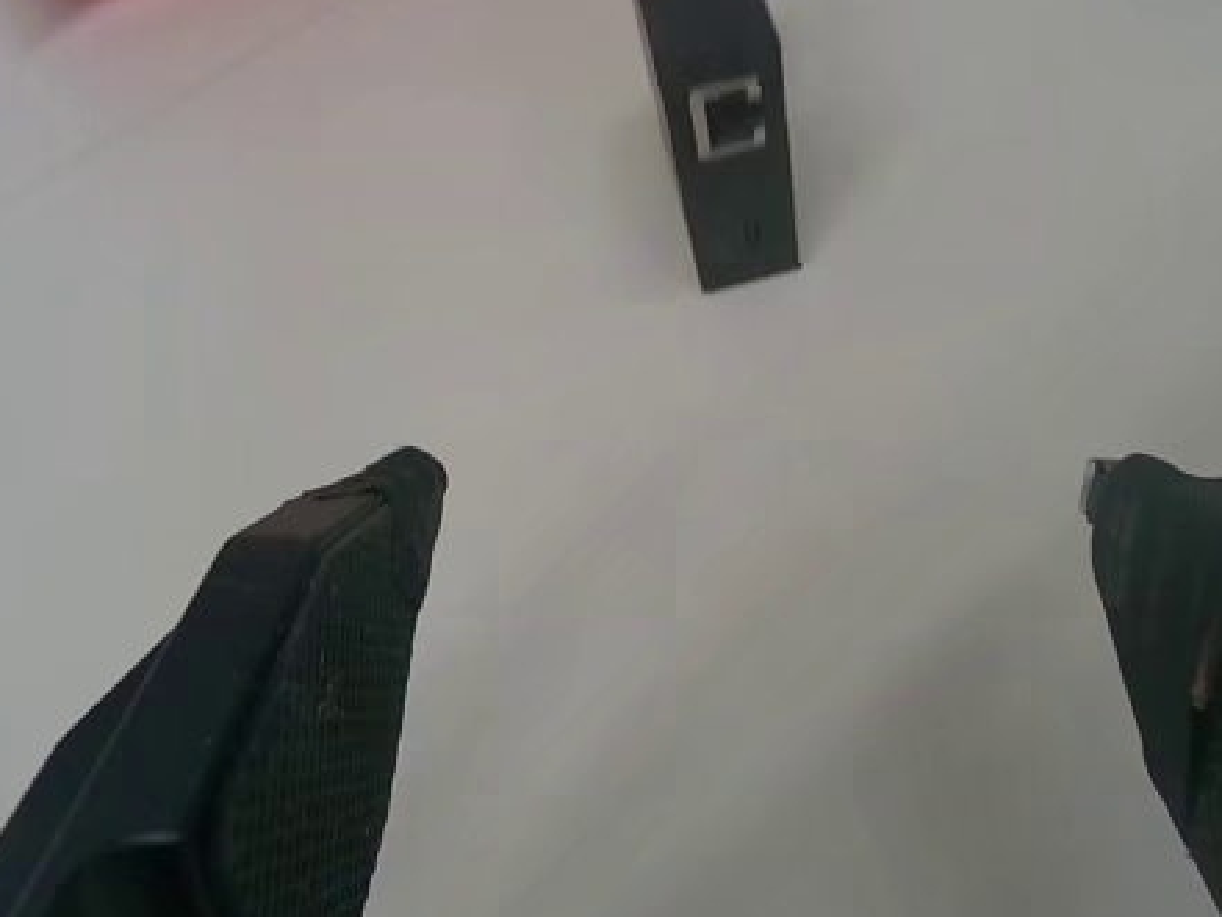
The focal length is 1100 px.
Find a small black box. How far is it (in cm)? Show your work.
Pixel: (716, 78)
Endpoints: (658, 90), (782, 61)
Apparent size = sqrt((782 - 658)**2 + (90 - 61)**2) = 127 px
True size ~ 1.9 cm
Distance = focal length * true size / apparent size = 1100 * 1.9 / 127 = 16.5 cm
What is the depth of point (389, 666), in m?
0.086
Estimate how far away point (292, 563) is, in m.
0.073
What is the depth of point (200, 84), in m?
0.266
